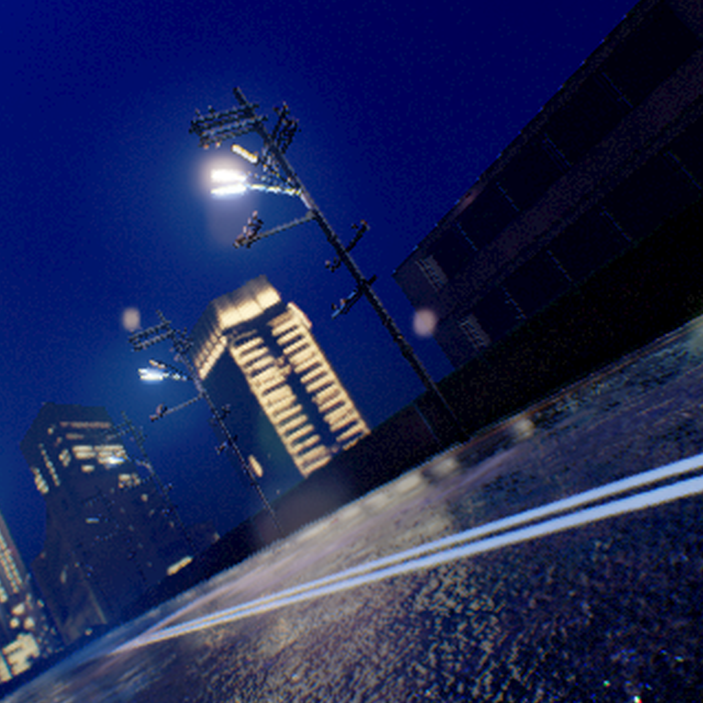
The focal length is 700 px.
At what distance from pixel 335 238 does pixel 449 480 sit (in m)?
9.21

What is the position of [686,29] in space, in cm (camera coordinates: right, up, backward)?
(871, 860, -1969)

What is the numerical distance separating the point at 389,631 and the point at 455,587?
0.29 meters

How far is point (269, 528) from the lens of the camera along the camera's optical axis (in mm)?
27197

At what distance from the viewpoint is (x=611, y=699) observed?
1263 millimetres

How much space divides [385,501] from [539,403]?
12.3 feet

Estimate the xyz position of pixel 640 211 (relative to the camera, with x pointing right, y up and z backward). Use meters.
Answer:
(8.64, 4.34, -22.80)

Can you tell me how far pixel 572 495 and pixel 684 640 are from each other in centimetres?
185

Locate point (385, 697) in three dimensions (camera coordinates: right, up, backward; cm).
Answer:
(7, -90, -192)

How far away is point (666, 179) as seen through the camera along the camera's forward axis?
2177 centimetres

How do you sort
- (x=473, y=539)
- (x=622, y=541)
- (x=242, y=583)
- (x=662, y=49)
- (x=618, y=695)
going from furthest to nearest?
1. (x=662, y=49)
2. (x=242, y=583)
3. (x=473, y=539)
4. (x=622, y=541)
5. (x=618, y=695)

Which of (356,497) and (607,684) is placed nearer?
(607,684)

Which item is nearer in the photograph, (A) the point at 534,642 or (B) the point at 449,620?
(A) the point at 534,642

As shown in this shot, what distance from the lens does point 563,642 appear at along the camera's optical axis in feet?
5.31

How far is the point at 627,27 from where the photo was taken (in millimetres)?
20092

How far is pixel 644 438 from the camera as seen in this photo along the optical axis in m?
3.50

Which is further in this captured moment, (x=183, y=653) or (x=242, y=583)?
(x=242, y=583)

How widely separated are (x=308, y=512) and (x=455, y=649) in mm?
22307

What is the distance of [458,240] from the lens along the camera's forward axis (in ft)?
95.3

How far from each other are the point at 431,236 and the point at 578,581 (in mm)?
27764

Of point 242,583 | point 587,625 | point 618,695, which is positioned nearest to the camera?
point 618,695

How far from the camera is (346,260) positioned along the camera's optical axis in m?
15.9

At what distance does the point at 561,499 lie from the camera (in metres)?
3.19
